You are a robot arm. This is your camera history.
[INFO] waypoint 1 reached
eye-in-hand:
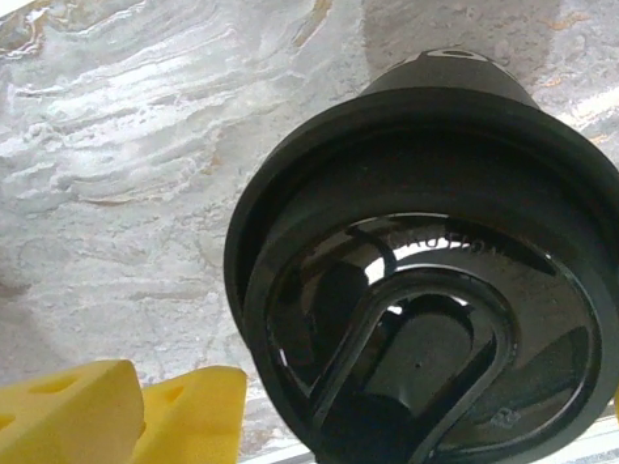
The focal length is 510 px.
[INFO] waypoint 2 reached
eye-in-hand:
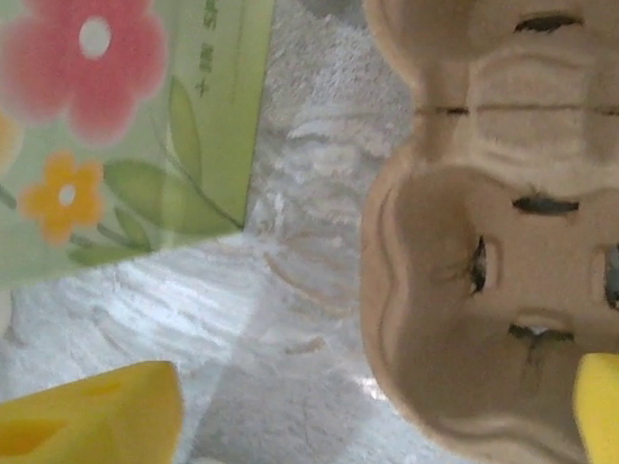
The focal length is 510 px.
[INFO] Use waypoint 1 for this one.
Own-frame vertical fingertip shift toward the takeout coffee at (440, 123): up
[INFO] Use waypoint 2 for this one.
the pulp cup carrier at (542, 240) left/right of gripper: right
